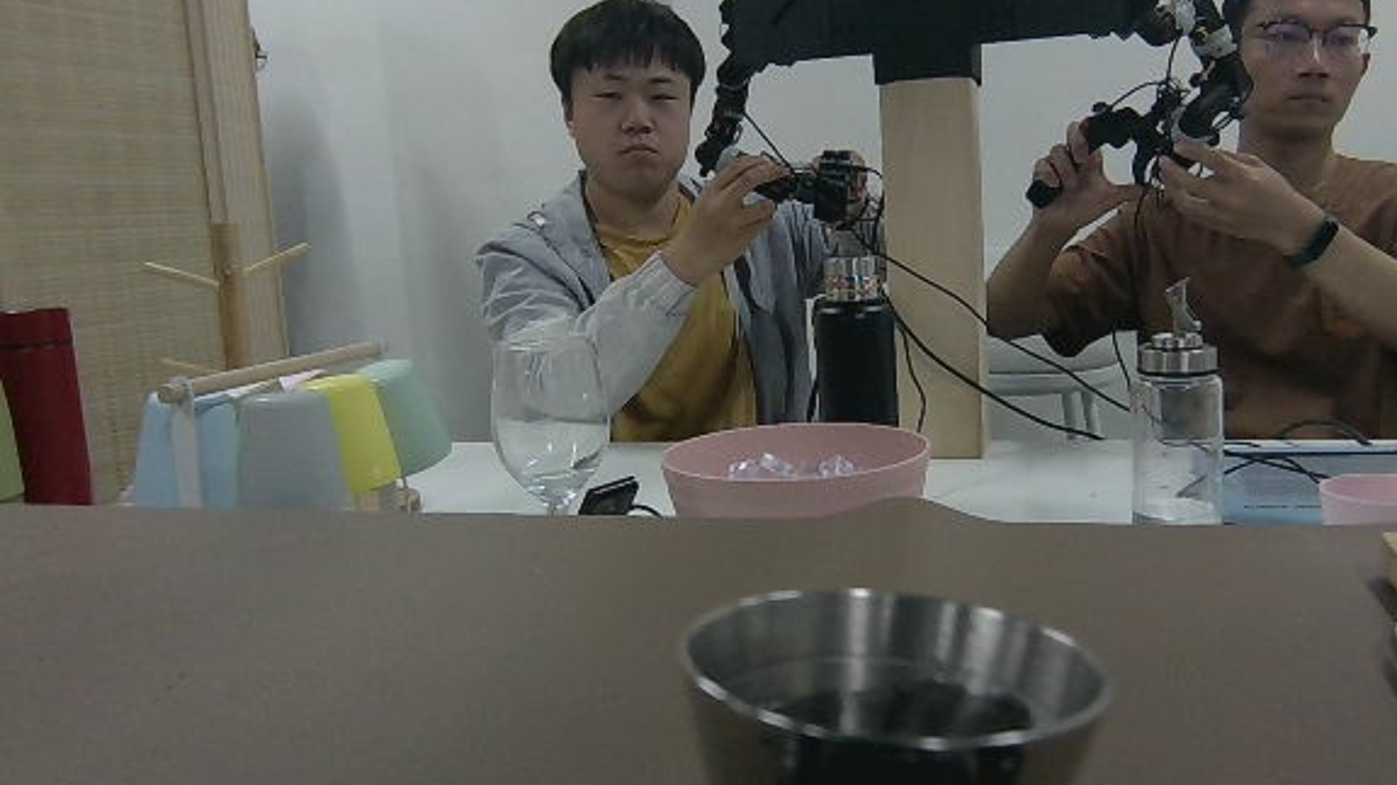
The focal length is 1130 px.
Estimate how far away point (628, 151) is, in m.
1.37
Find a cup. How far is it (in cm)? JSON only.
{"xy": [892, 742], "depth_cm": 16.6}
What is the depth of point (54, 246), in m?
1.64
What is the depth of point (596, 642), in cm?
44.4
